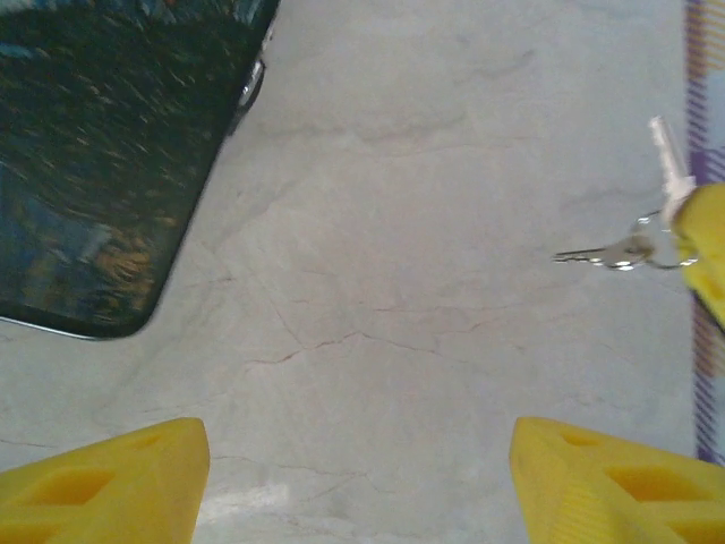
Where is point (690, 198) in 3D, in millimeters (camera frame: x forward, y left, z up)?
(135, -103, 23)

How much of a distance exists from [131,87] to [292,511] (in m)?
0.22

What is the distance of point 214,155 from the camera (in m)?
0.14

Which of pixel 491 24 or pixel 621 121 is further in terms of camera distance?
pixel 621 121

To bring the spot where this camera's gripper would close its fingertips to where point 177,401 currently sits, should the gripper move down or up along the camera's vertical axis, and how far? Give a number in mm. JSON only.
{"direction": "down", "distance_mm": 28}

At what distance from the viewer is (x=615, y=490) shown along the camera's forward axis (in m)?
0.06

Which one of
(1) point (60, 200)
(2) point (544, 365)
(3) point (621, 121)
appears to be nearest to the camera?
(1) point (60, 200)

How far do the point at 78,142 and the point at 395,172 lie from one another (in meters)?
0.19

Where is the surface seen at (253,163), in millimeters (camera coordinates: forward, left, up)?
(239, 55, 59)

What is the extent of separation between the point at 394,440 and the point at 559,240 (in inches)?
8.22

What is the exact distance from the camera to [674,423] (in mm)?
441

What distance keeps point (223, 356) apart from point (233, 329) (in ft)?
0.05

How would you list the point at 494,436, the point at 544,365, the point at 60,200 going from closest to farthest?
the point at 60,200
the point at 494,436
the point at 544,365

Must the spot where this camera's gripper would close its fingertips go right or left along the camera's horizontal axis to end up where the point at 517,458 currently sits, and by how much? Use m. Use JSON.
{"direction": "right", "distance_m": 0.032}

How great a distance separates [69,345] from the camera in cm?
19.6

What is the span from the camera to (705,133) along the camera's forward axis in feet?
1.67

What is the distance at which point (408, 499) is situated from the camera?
283 millimetres

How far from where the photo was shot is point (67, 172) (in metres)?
0.12

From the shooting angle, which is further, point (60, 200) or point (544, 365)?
point (544, 365)

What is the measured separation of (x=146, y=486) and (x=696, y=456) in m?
0.58

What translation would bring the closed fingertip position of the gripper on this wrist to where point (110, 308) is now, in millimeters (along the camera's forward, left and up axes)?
(36, 73, 25)

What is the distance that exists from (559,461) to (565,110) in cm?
36.7

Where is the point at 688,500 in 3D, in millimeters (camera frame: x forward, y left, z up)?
(63, -48, -33)

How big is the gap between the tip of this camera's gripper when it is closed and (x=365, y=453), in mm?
191

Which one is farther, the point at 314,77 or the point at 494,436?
the point at 494,436

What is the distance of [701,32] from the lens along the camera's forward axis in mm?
510

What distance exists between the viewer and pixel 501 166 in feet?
1.08
